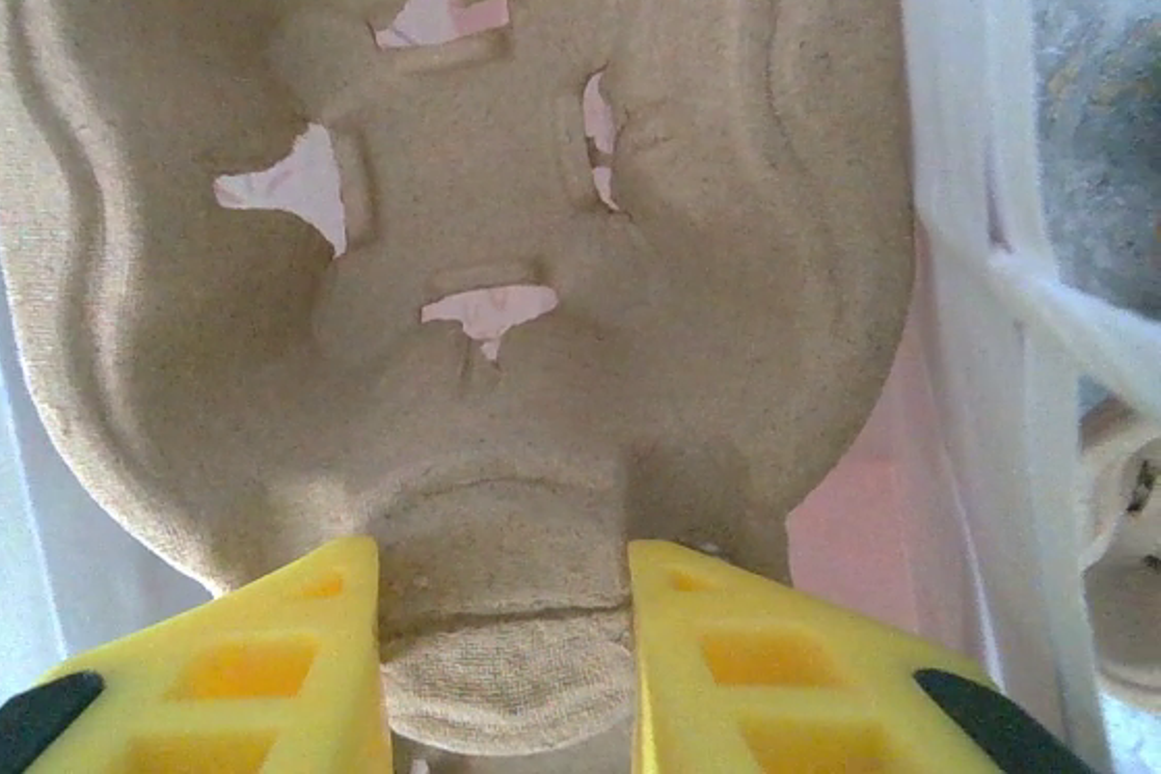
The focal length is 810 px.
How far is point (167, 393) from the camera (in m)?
0.097
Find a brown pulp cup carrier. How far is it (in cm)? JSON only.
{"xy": [457, 196], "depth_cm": 11.6}
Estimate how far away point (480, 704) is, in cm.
8.7
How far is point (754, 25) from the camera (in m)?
0.082
